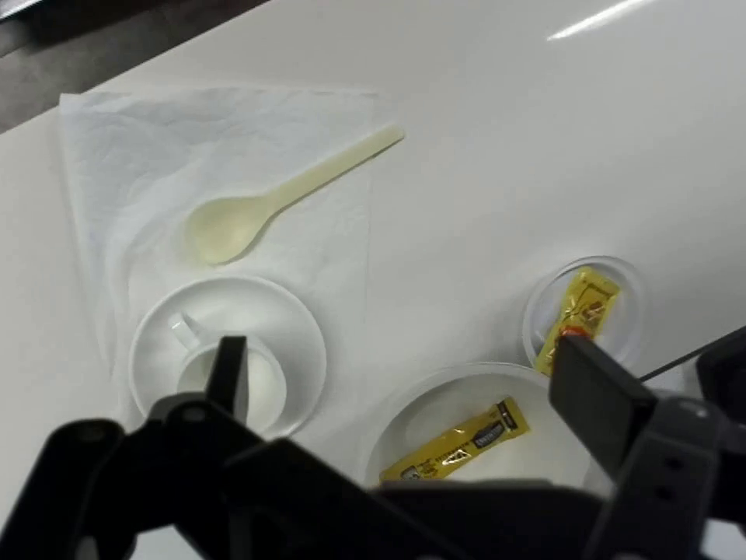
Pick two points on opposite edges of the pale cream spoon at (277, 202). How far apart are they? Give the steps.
True span ~ 14.6 cm
Opposite edges: (185, 248), (400, 141)
Span in the image = sqrt((400 - 185)**2 + (248 - 141)**2) = 240 px
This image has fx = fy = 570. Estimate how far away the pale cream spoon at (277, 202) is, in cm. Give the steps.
Depth = focal length * true span / span in the image = 570 * 14.6 / 240 = 34.7 cm
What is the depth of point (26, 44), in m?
0.992
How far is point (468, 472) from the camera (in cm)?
40.9
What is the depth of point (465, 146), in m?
0.354
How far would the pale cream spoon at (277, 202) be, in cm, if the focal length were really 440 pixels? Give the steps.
Depth = focal length * true span / span in the image = 440 * 14.6 / 240 = 26.8 cm
